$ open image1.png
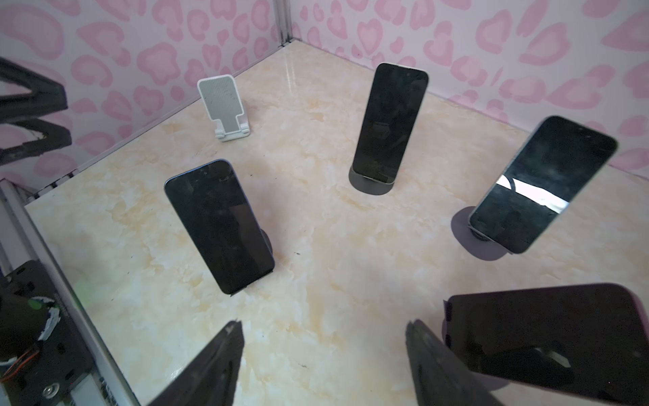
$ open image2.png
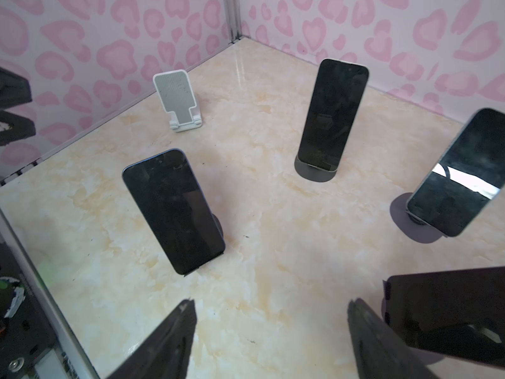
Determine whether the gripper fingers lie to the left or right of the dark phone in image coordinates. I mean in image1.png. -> right
